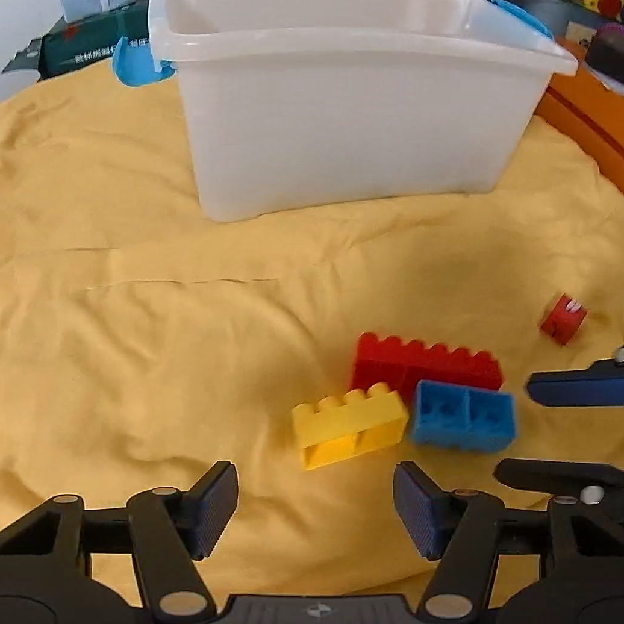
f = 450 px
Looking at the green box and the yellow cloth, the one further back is the green box.
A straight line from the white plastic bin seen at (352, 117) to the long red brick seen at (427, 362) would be 15.1 centimetres long.
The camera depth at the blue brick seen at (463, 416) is 19.8 centimetres.
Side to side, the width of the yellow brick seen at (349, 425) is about 2.9 centimetres.
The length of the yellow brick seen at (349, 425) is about 5.1 centimetres.
